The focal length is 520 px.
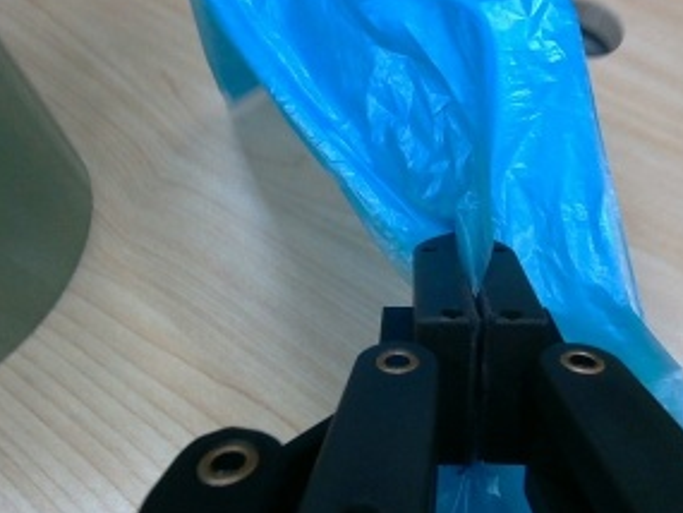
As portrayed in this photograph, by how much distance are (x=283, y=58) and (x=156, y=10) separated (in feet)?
0.677

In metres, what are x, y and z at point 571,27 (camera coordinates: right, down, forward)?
(0.064, -0.064, 0.139)

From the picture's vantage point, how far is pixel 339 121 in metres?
0.138

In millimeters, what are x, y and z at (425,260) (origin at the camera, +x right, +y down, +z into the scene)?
(16, 1, 100)

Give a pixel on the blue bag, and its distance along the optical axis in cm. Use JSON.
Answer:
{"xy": [439, 101], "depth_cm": 13.0}

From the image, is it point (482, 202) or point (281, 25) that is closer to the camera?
point (482, 202)

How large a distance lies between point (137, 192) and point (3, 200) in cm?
6.6

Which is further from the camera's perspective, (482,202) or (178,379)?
(178,379)

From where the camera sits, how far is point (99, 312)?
0.228 meters

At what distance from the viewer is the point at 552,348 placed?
0.073 m

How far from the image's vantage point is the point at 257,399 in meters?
0.206

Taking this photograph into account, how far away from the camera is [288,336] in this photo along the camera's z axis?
0.708 ft

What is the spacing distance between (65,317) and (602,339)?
0.679 feet

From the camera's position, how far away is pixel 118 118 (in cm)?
27.5

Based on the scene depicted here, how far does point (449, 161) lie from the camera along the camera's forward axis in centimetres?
12.7

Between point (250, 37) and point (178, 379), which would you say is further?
point (178, 379)

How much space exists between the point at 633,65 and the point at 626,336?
21.4 cm

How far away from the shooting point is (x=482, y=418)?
0.081m
